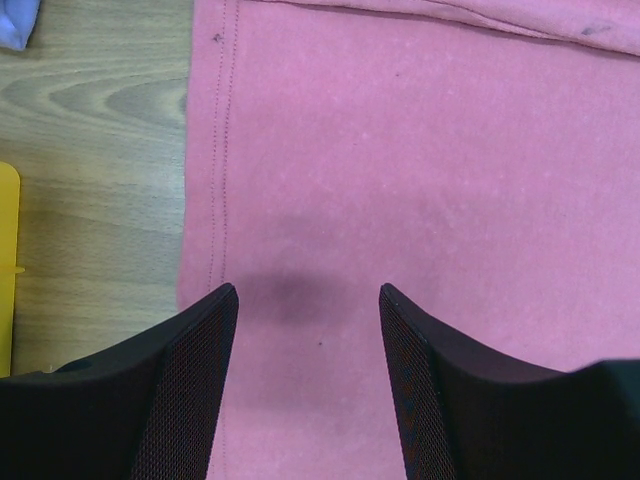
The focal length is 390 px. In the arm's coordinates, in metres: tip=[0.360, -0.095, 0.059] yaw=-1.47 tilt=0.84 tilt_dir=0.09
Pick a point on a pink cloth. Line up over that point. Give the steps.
Pink cloth: pixel (454, 162)
Spot straight below the gripper: (310, 273)
Error right in the image ≈ 0.073 m
Error up in the image ≈ 0.055 m
Image right, in the arm's axes = (cos(yaw), sin(yaw)) = (cos(-1.47), sin(-1.47)) = (0.101, -0.995)
Image up, in the arm's axes = (-sin(yaw), cos(yaw)) = (0.995, 0.101)
Move = error right × image right + error up × image up = 0.073 × (0.101, -0.995) + 0.055 × (0.995, 0.101) = (0.062, -0.067) m
Target = tip + move = (0.360, -0.095) + (0.062, -0.067) = (0.422, -0.162) m
Distance to move = √(0.062² + (-0.067)²) = 0.091 m
Lined up before the move (within 0.02 m)? 0.091 ≥ 0.02, so no
